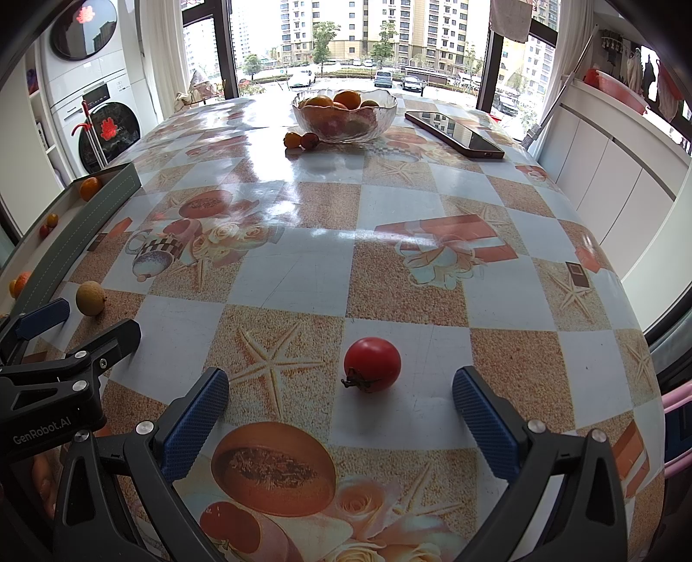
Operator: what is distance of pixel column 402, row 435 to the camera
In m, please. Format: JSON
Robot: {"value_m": 0.098}
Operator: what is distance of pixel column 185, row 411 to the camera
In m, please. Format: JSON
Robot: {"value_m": 0.072}
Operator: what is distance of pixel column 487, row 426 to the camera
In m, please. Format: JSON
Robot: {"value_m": 0.073}
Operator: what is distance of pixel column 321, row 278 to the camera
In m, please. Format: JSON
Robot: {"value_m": 0.147}
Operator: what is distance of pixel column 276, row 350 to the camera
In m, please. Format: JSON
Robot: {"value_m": 0.121}
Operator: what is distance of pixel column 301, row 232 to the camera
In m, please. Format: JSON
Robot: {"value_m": 0.170}
